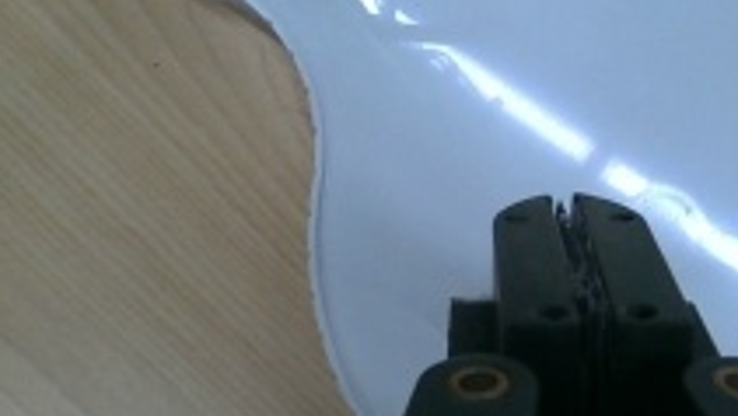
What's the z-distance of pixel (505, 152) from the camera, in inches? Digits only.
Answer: 7.2
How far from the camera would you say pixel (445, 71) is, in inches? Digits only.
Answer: 7.4
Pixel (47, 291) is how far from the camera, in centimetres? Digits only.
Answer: 22.3
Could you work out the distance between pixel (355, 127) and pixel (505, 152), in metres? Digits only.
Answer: 0.038
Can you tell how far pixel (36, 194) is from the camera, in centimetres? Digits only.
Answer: 22.7
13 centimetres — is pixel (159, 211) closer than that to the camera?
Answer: no
